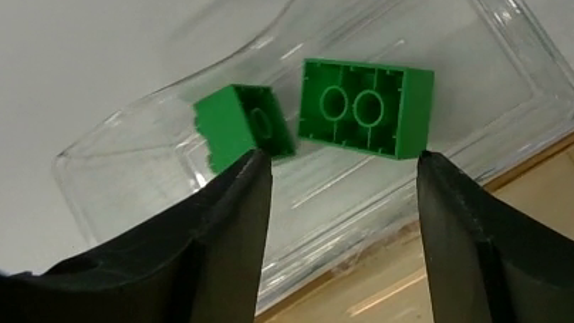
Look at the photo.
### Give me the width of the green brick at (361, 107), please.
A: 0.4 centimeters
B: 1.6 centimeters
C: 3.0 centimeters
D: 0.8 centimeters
C

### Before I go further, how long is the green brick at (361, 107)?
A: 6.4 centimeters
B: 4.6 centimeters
B

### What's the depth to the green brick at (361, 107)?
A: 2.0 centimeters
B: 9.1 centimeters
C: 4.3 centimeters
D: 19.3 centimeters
D

